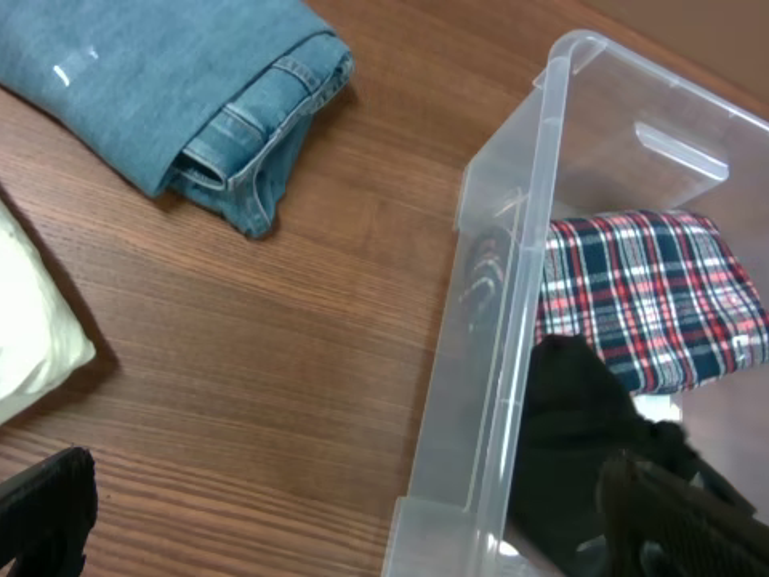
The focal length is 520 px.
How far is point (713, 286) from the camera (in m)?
0.385
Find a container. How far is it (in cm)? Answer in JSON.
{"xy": [622, 138], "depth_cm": 34.9}
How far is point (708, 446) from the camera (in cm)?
41.3
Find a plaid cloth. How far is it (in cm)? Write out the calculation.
Location: (646, 286)
Edges: (661, 213), (661, 393)
Apparent size = 393 - 213 = 180 px
Physical size ≈ 13.3 cm
Depth = focal length × physical size / apparent size = 520 × 13.3 / 180 = 38.4 cm
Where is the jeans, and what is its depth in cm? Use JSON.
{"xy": [186, 82], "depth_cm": 32.2}
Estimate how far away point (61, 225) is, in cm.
33.0
